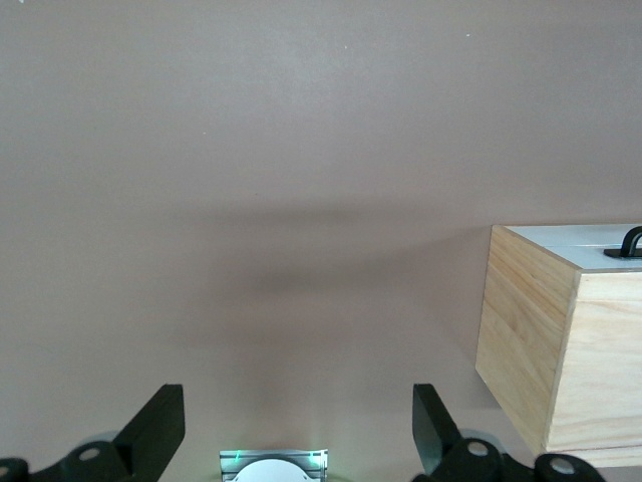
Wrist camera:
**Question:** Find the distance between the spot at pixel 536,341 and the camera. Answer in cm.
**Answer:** 48.1 centimeters.

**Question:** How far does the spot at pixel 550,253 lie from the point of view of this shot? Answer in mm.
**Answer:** 465 millimeters.

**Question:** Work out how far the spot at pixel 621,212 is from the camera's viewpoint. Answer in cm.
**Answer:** 59.5 centimeters.

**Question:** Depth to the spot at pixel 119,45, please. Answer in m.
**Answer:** 0.500 meters.

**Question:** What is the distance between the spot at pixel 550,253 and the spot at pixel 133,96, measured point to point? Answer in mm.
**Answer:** 570 millimeters.

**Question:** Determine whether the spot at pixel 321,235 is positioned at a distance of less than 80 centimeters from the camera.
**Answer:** Yes.

